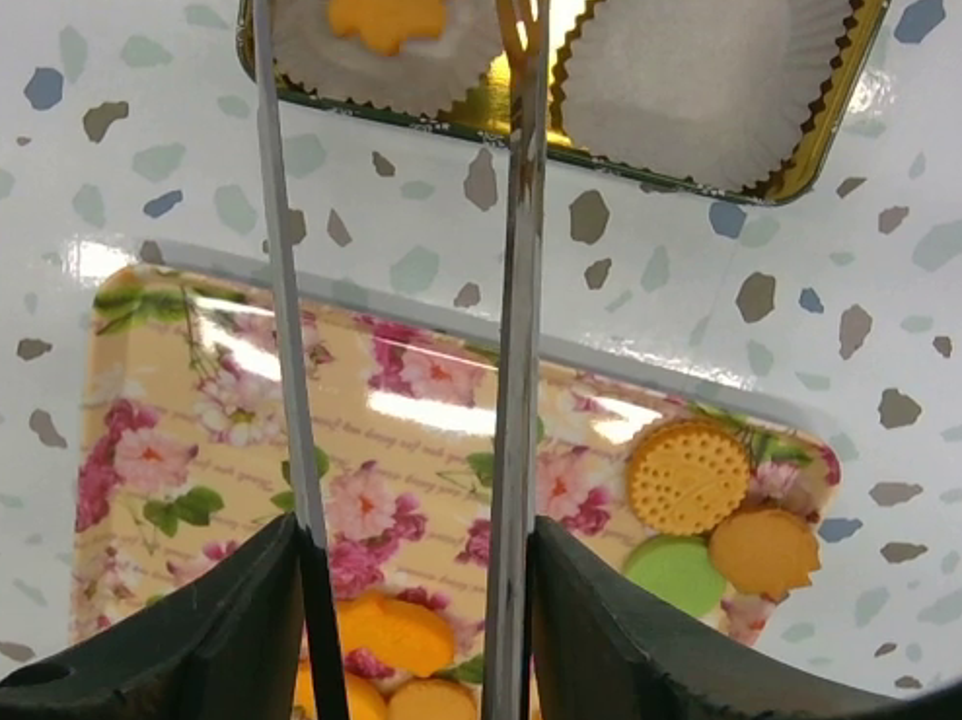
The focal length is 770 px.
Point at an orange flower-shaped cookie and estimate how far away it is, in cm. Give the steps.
Location: (388, 2)
Edges: (328, 9), (444, 9)
Size in the image = 444 - 328 = 116 px
Real size ~ 3.6 cm
Distance = focal length * real size / size in the image = 770 * 3.6 / 116 = 23.9 cm
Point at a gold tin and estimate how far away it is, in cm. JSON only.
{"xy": [481, 117], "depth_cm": 23.1}
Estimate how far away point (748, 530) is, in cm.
30.4
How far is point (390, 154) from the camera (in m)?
0.270
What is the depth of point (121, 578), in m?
0.349
